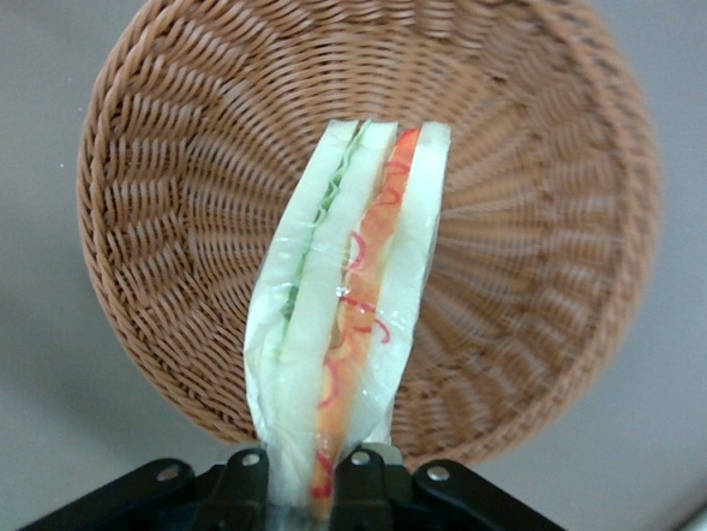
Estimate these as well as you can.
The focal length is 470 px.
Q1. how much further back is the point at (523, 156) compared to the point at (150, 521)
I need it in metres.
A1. about 0.158 m

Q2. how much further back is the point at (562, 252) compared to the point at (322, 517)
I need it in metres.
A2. about 0.146 m

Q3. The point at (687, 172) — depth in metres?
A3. about 0.261 m

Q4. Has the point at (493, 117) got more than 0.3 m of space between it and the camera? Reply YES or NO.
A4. NO

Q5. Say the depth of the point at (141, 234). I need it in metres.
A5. about 0.269 m

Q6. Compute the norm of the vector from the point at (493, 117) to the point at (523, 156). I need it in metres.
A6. about 0.027 m

